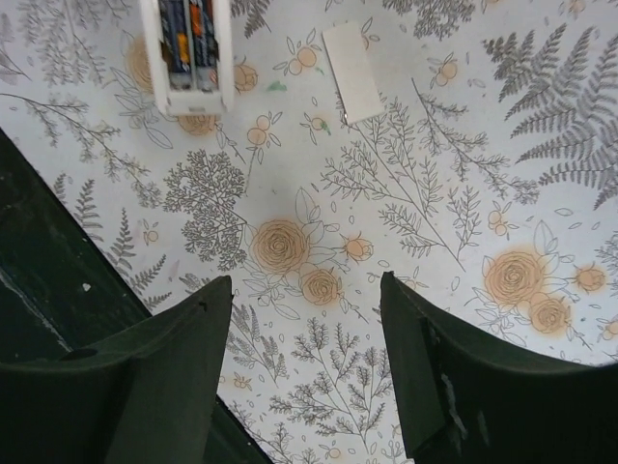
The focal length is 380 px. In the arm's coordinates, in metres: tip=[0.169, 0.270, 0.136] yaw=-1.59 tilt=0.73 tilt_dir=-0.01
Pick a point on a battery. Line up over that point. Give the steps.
Battery: pixel (175, 28)
Spot straight below the gripper: (308, 239)
Offset right in the picture ≈ -0.054 m
Offset up in the picture ≈ 0.102 m
Picture right, in the arm's axes = (cos(yaw), sin(yaw)) = (cos(-1.59), sin(-1.59)) = (-0.019, -1.000)
Picture up, in the arm's axes = (-sin(yaw), cos(yaw)) = (1.000, -0.019)
Move = offset right * picture right + offset up * picture up = -0.054 * (-0.019, -1.000) + 0.102 * (1.000, -0.019) = (0.103, 0.052) m
Target = tip + move = (0.169, 0.270) + (0.103, 0.052) = (0.272, 0.322) m
Length of the move = sqrt(0.103^2 + 0.052^2) = 0.115 m
Lined up to begin with (within 0.02 m)? 0.115 >= 0.02, so no
